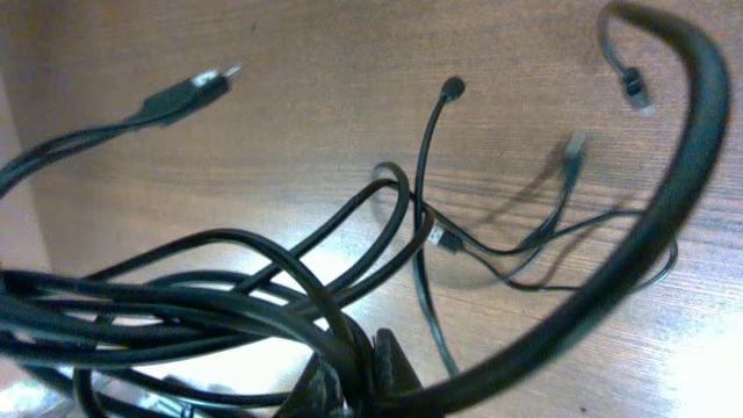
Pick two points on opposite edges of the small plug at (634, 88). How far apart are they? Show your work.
Actual span ≈ 2.8 cm
Edge pixels: (627, 72), (646, 115)
Span in the image = sqrt((646 - 627)^2 + (115 - 72)^2) = 47 px
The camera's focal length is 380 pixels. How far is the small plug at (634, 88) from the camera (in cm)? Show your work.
Depth = focal length * actual span / span in the image = 380 * 2.8 / 47 = 22.6 cm
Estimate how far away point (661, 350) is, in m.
0.245
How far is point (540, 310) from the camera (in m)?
0.279
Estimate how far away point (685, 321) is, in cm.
23.4
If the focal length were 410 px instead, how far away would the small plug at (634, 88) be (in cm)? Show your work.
Depth = focal length * actual span / span in the image = 410 * 2.8 / 47 = 24.4 cm
